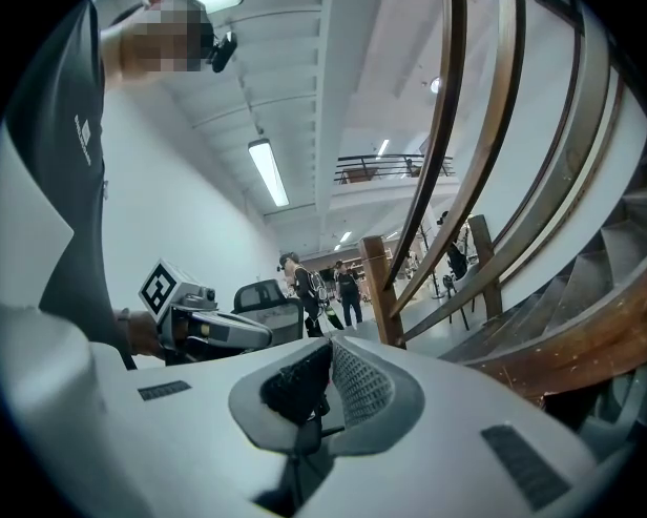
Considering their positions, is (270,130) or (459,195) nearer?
(459,195)

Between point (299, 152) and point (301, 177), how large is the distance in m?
0.528

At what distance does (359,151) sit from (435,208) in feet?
8.918

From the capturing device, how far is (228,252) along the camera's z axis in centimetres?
156.3

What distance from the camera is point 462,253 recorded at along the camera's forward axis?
2137 mm

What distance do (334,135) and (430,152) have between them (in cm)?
132.7

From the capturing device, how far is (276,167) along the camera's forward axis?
148.2cm

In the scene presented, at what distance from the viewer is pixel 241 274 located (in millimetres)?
1766

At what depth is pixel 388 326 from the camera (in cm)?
110.1

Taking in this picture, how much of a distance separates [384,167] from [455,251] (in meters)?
2.901

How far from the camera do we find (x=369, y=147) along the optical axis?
3.573 meters

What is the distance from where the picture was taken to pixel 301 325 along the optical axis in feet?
3.157

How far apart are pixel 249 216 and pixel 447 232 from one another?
102.22 inches

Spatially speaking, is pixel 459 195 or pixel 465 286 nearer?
pixel 459 195

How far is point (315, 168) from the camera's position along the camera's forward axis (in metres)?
2.132

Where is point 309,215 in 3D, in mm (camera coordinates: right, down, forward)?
(-317, -951, 3435)

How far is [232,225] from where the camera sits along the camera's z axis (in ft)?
5.793

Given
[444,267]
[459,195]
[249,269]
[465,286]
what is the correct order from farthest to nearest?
[444,267] > [249,269] > [465,286] > [459,195]

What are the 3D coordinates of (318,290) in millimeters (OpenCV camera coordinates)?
(-59, 389, 1932)

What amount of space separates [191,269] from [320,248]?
4.702 m

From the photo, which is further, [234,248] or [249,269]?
[249,269]

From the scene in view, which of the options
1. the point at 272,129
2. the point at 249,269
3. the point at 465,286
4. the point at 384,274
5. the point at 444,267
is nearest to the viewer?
the point at 465,286

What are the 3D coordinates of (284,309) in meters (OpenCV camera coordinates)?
(-0.260, 0.330, 1.004)
